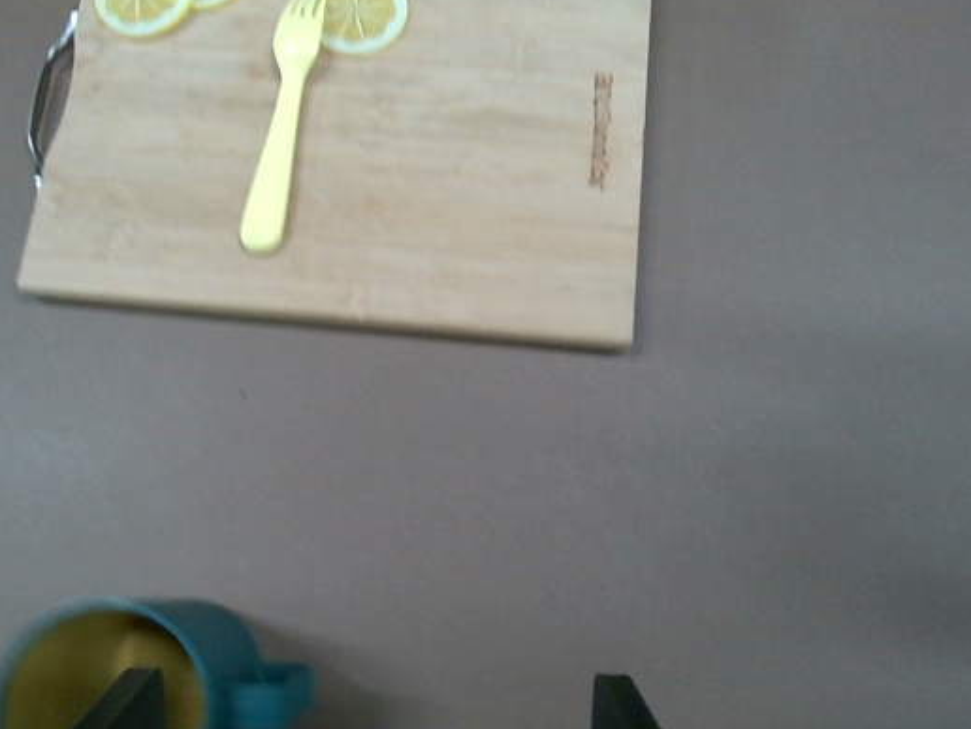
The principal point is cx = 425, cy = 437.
Suppose the fingertips of the gripper sit at the origin. Along the camera axes, x forward, y left, z up, where is the cup, in centimetres?
Answer: (13.0, 13.7, -3.0)
